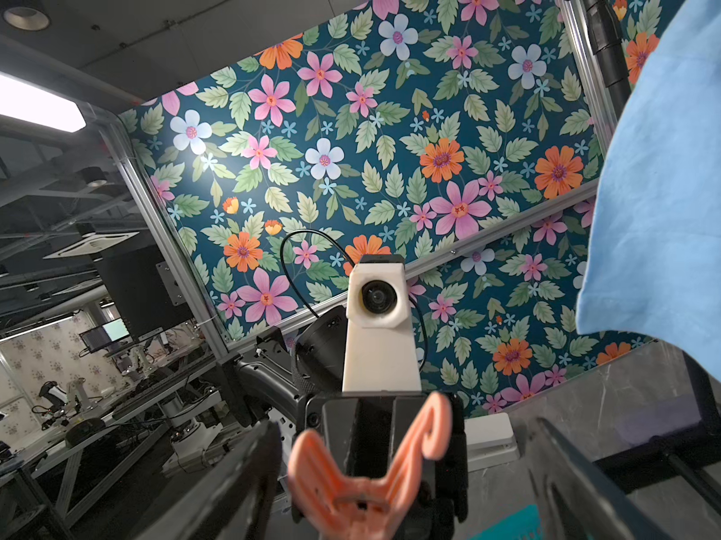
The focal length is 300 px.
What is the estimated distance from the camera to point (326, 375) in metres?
0.268

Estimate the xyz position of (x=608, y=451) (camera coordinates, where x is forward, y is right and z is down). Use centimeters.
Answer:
(50.5, 45.0, 30.8)

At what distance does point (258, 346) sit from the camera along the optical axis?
0.462 meters

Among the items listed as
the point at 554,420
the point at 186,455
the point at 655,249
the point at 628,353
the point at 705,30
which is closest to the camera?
the point at 705,30

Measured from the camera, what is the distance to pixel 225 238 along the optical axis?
2.458ft

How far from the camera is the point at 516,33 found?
625 mm

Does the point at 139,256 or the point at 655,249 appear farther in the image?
the point at 139,256

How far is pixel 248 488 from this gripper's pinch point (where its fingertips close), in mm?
44

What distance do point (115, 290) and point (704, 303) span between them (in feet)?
3.404

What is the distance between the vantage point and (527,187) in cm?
67.4

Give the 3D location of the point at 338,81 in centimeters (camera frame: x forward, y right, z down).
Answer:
(67.5, -4.4, -39.3)

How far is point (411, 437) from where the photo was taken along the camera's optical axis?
0.268 feet

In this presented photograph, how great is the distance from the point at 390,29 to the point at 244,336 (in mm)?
743

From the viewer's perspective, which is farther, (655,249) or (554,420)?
(554,420)

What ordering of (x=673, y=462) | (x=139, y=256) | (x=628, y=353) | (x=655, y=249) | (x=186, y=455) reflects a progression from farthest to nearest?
(x=186, y=455)
(x=139, y=256)
(x=628, y=353)
(x=673, y=462)
(x=655, y=249)

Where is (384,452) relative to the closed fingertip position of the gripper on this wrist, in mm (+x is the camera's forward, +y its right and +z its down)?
(61, 1, 38)

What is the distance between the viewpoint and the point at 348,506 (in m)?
0.096

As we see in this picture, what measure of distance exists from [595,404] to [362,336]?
69.2 cm

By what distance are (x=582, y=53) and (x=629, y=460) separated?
74.9 centimetres

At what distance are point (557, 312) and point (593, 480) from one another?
802mm

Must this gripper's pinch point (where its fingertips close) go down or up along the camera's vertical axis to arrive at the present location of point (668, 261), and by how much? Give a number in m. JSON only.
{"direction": "up", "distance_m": 0.053}

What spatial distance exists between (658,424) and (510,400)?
327 millimetres

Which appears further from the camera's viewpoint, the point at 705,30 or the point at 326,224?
the point at 326,224

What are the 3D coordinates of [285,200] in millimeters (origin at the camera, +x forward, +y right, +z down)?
(725, -166, -152)

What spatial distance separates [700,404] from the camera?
1.273 ft

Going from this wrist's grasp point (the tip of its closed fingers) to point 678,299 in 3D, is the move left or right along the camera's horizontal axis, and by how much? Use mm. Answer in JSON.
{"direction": "right", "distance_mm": 168}

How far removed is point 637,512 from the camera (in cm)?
5.5
